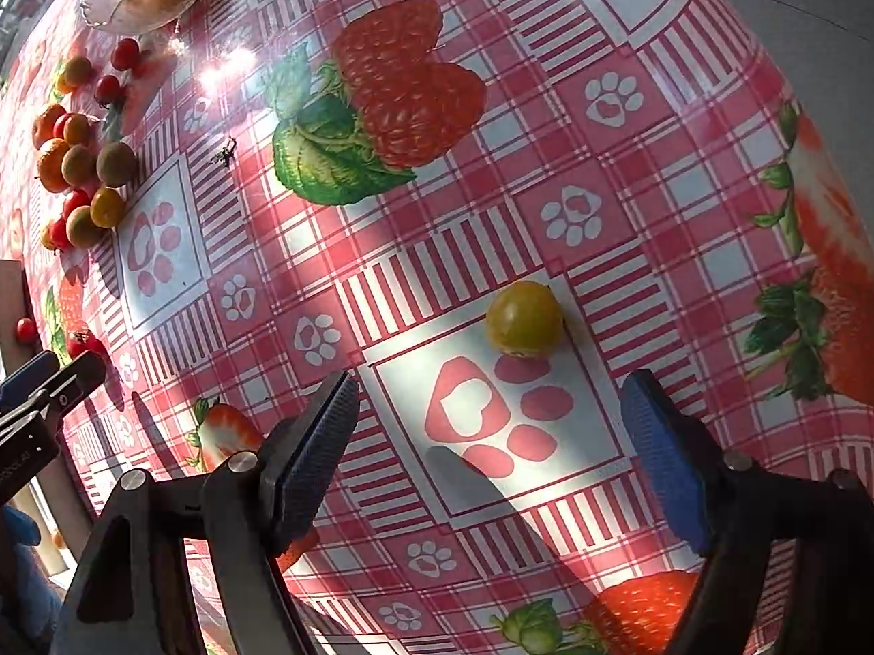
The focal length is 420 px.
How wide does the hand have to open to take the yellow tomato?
Approximately 2.2 cm.
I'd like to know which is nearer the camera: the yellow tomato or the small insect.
The yellow tomato.
